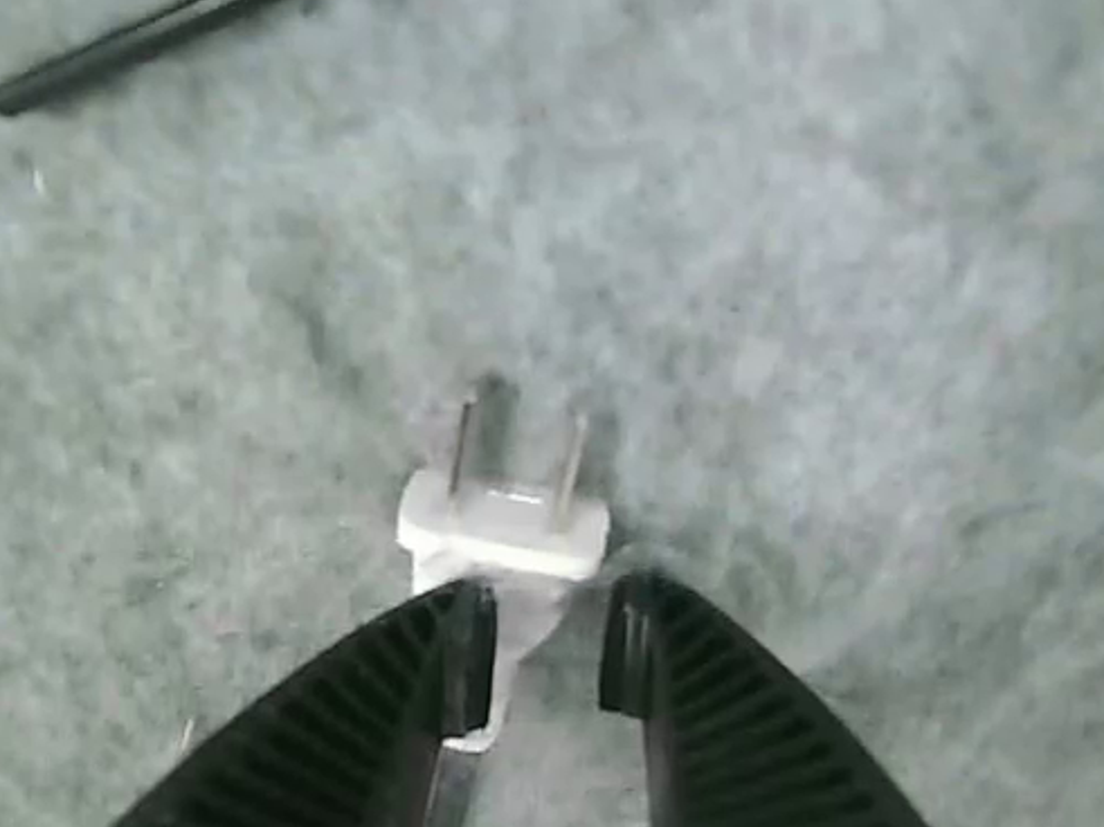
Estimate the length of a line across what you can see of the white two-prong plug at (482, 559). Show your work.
Real span ≈ 2.3 cm
Opposite edges: (401, 510), (564, 610)
Apparent span = √((564 − 401)² + (610 − 510)²) = 191 px
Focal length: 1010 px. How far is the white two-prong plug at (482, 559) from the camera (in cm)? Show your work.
Depth = focal length × real span ÷ apparent span = 1010 × 2.3 ÷ 191 = 12.2 cm
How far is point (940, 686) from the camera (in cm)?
13.5
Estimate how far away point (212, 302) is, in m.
0.114
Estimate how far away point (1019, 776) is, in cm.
14.2
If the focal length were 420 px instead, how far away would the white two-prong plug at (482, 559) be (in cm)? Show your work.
Depth = focal length × real span ÷ apparent span = 420 × 2.3 ÷ 191 = 5.1 cm
